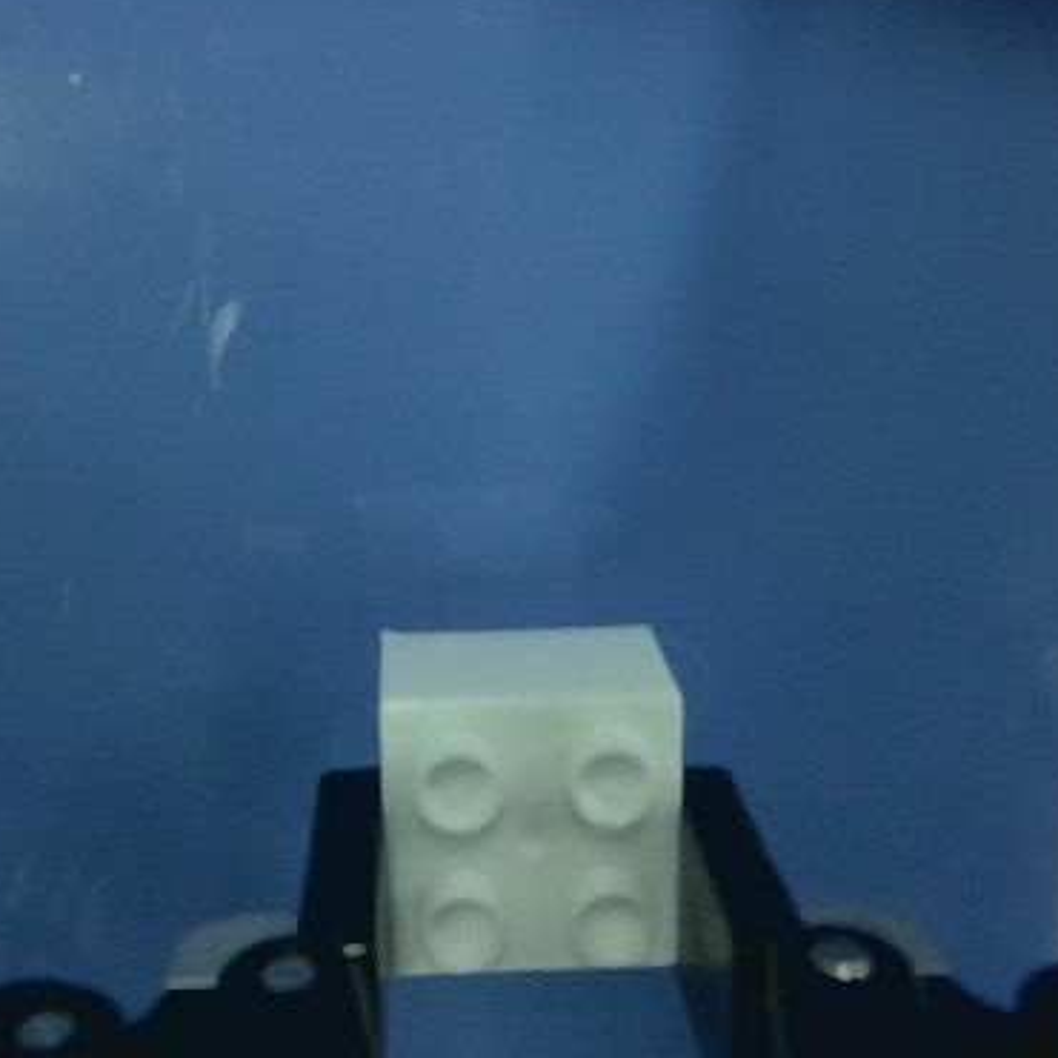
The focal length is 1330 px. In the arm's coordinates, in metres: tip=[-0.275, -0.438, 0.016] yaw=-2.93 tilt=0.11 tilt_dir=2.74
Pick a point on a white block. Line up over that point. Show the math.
White block: at (527, 784)
Going straight down, the gripper lands at: (495, 763)
Error right in the image ~ -0.002 m
Error up in the image ~ 0.018 m
Image right, in the arm's axes = (cos(yaw), sin(yaw)) = (cos(-2.93), sin(-2.93)) = (-0.978, -0.210)
Image up, in the arm's axes = (-sin(yaw), cos(yaw)) = (0.210, -0.978)
Move = error right * image right + error up * image up = -0.002 * (-0.978, -0.210) + 0.018 * (0.210, -0.978) = (0.006, -0.017) m
Target = tip + move = (-0.275, -0.438) + (0.006, -0.017) = (-0.269, -0.455) m
Length of the move = sqrt(0.006**2 + (-0.017)**2) = 0.018 m
Already lined up (within 0.02 m)? 0.018 < 0.02, so yes
